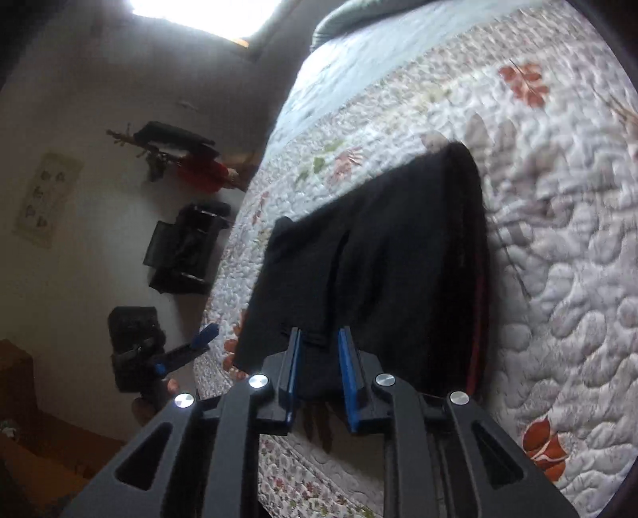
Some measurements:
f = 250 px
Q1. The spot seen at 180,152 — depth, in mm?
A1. 1626

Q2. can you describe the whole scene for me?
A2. A dark folded garment lies on a bed covered by a pale quilt with a leaf and floral pattern, and black gripper jaws with blue edges reach toward it from the bottom of the view. A second black device with a blue tip is at the left, near the edge of the bed. Behind it are a pale wall, some dark and red items, and a bright opening at the top.

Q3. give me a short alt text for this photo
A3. A gripper with blue-edged jaws reaches toward a dark folded garment on a leaf-patterned quilt.

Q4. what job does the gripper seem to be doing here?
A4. folding a piece of clothing

